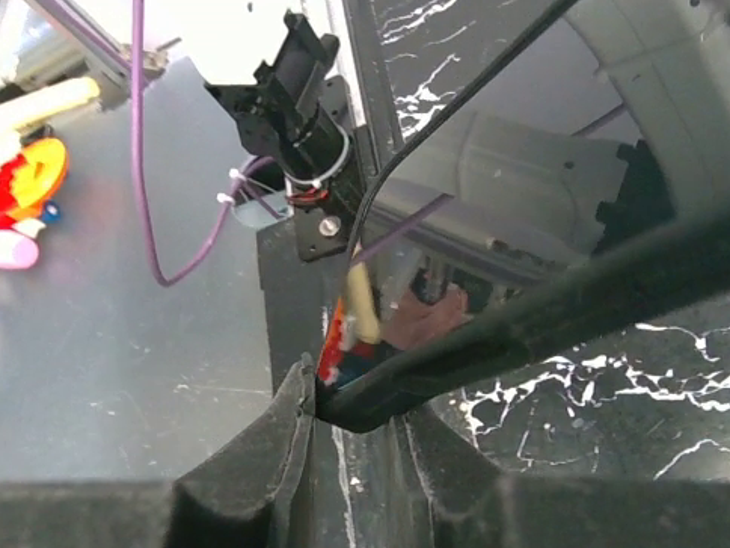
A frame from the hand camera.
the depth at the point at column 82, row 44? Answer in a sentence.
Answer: The depth is 742 millimeters.
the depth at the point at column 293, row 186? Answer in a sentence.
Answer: The depth is 534 millimeters.
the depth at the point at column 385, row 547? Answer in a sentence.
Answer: The depth is 377 millimeters.
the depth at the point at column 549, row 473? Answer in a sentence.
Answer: The depth is 354 millimeters.
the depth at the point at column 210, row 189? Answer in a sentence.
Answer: The depth is 609 millimeters.
